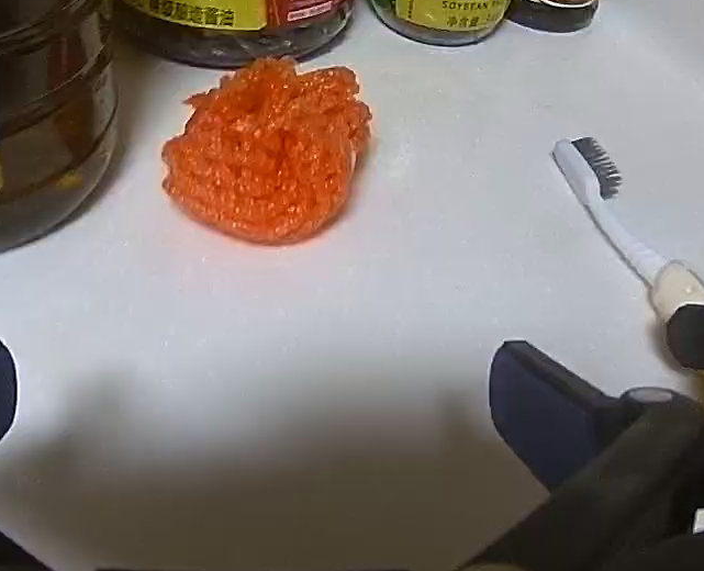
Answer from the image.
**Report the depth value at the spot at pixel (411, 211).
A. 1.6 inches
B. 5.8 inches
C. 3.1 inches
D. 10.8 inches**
D. 10.8 inches

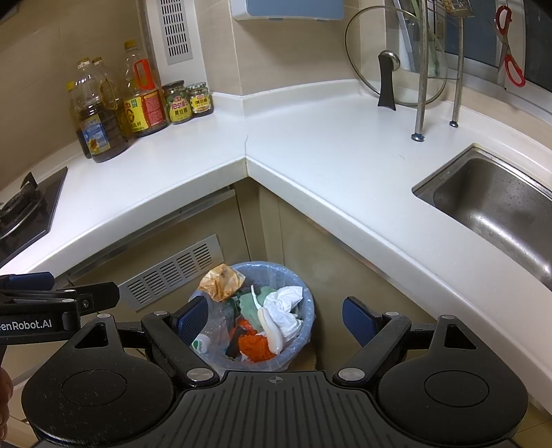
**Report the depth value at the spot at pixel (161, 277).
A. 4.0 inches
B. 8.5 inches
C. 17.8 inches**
C. 17.8 inches

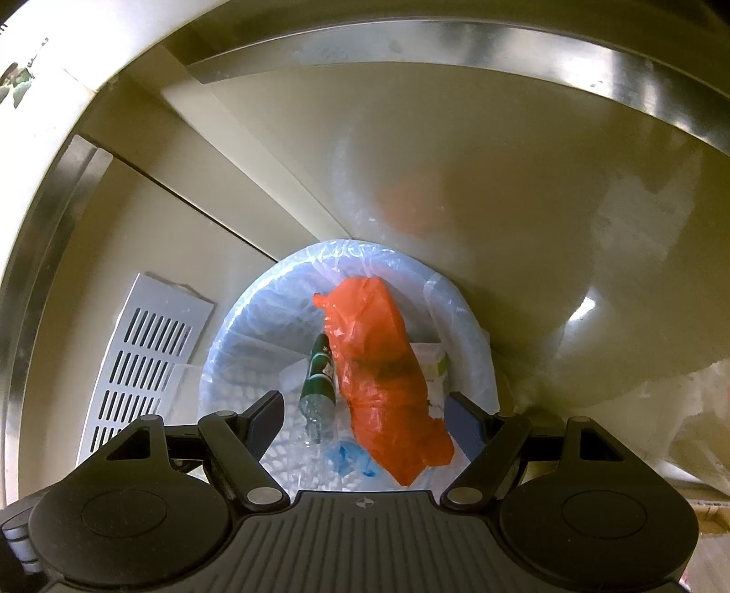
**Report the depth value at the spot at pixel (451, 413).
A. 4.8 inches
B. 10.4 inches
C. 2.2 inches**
A. 4.8 inches

